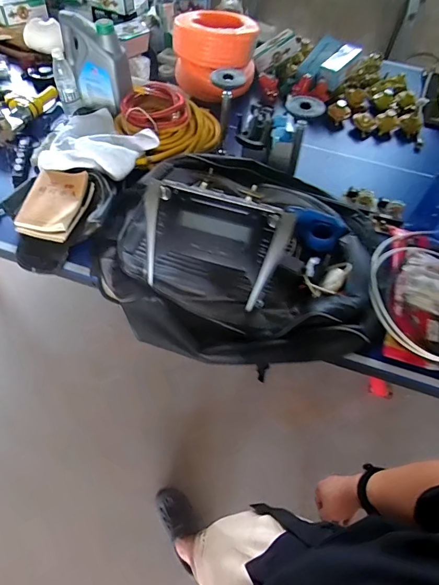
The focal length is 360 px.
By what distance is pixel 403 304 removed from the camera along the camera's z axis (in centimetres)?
88.0

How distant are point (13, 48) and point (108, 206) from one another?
1060 mm

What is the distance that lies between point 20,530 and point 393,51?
10.804ft

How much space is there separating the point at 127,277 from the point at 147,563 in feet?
4.43

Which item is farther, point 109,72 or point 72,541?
point 72,541

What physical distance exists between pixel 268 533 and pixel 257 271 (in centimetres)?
48.4

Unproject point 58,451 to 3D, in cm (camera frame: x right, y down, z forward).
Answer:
(-72.5, 71.8, 164.3)

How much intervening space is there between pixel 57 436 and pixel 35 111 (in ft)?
4.39

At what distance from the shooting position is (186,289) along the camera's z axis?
33.86 inches

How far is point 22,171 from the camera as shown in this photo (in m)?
1.09

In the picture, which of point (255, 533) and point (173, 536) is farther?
point (173, 536)

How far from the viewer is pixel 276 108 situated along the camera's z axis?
53.32 inches

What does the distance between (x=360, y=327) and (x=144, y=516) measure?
1327 mm

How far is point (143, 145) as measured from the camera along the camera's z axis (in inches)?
43.17

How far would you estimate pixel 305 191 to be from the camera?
3.393ft

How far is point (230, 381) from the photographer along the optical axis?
160.0 centimetres

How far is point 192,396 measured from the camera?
63.81 inches

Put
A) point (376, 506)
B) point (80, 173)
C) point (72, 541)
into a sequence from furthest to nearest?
point (72, 541), point (80, 173), point (376, 506)

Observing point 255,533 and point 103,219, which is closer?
point 255,533

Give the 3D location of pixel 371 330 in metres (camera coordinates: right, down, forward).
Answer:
(0.348, 0.088, 0.836)

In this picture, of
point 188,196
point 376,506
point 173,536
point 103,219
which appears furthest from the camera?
point 173,536

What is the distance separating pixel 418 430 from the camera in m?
1.62

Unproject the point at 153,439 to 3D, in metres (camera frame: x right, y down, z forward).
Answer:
(-0.296, 0.658, 1.628)
